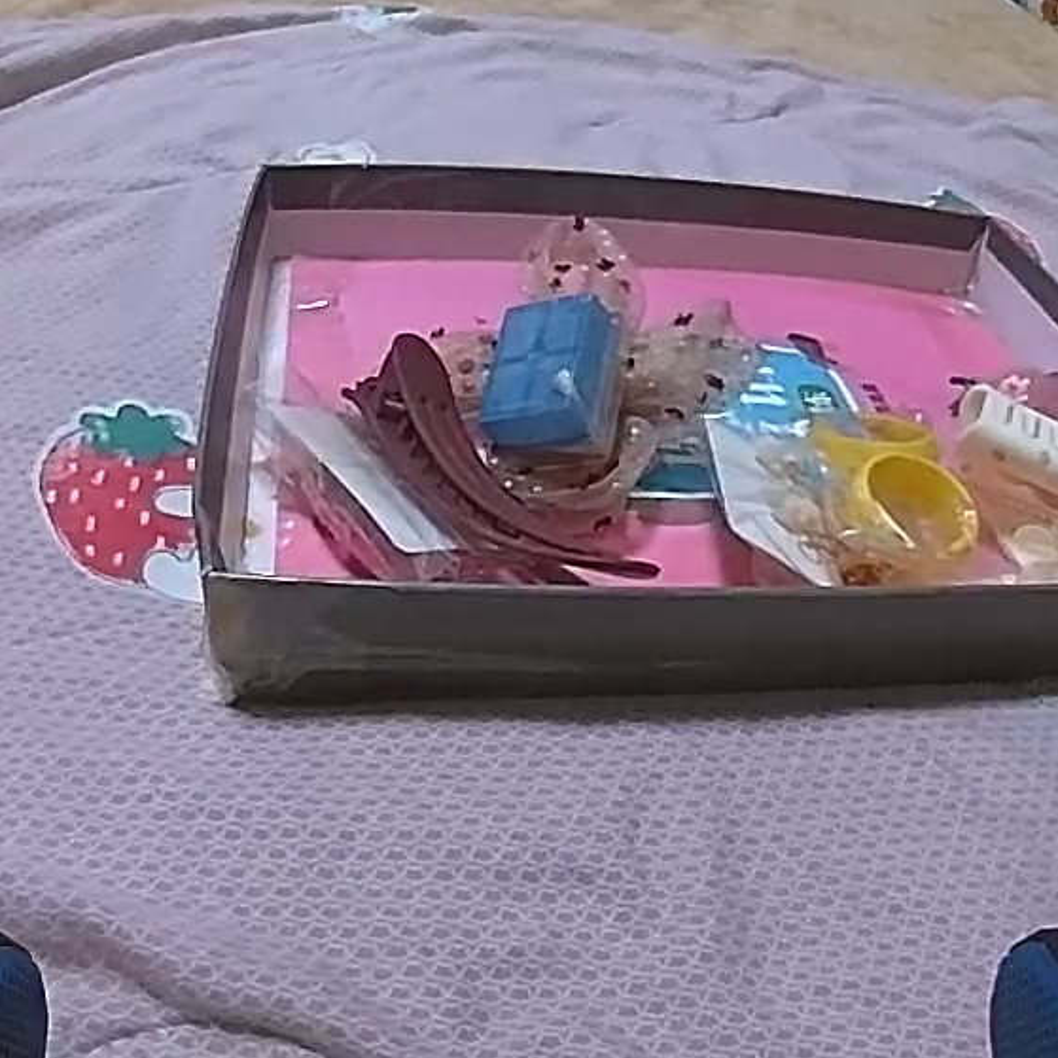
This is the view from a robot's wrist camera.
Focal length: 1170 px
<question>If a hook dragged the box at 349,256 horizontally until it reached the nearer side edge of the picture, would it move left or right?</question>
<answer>Left</answer>
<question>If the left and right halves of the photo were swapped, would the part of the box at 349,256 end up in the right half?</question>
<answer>Yes</answer>
